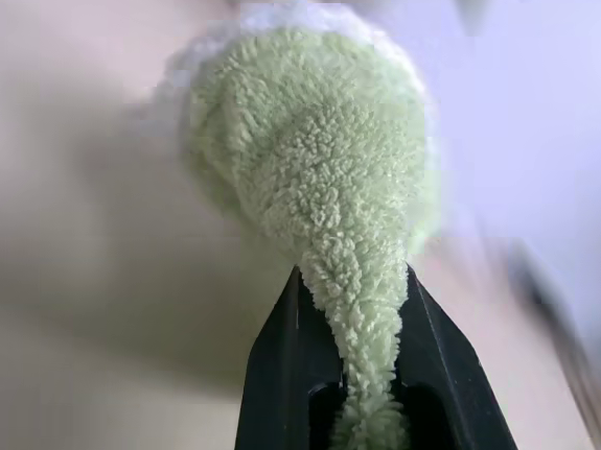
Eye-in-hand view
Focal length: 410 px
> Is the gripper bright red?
No, it's black.
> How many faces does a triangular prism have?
Five
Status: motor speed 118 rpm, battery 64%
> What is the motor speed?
118 rpm
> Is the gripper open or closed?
Closed on the cloth
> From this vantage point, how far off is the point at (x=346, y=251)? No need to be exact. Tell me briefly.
Somewhere near 65 mm.
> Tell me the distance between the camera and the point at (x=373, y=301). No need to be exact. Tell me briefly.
62 mm.
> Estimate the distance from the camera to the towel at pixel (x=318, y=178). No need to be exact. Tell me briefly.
Roughly 73 mm from the viewpoint.
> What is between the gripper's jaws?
A fuzzy, pale green cloth is between the gripper's jaws.
